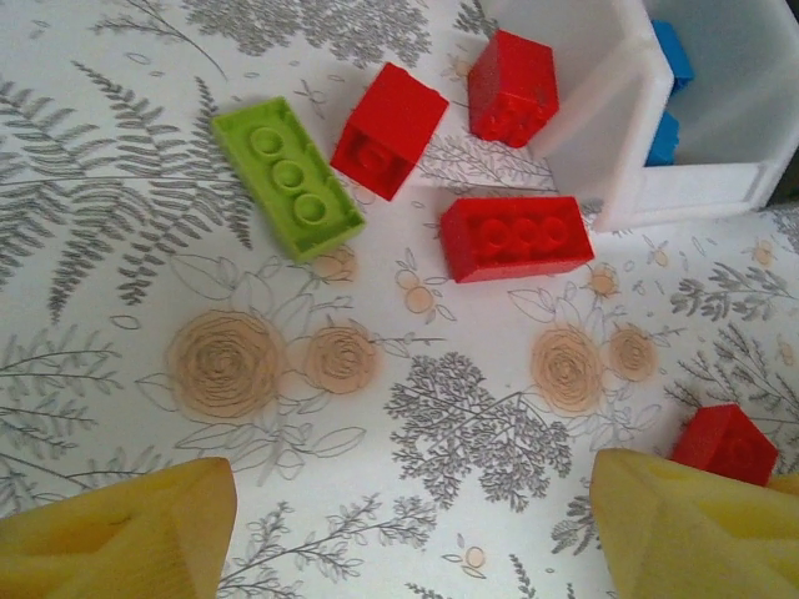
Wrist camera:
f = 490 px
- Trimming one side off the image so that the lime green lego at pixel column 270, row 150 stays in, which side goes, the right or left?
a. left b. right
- b.
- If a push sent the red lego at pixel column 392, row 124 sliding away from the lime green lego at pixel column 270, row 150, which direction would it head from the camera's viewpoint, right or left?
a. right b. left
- a.
